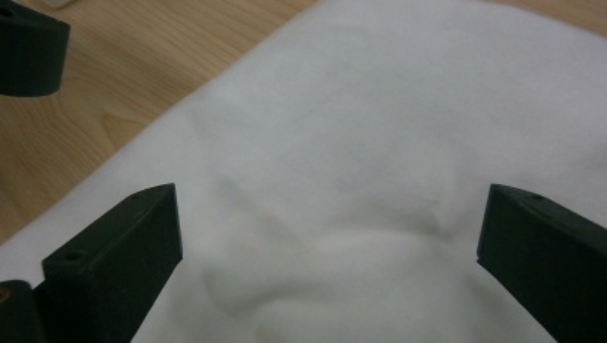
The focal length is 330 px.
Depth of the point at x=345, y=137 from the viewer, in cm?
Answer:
Roughly 14.5 cm from the viewpoint.
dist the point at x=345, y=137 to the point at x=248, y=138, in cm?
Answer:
I get 4.3 cm.
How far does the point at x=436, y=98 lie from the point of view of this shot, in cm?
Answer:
That's 15.5 cm.
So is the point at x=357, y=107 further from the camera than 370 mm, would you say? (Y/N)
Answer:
N
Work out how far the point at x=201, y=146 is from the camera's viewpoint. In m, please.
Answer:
The point at x=201, y=146 sits about 0.146 m away.
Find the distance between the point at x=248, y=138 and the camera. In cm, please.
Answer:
About 14.5 cm.
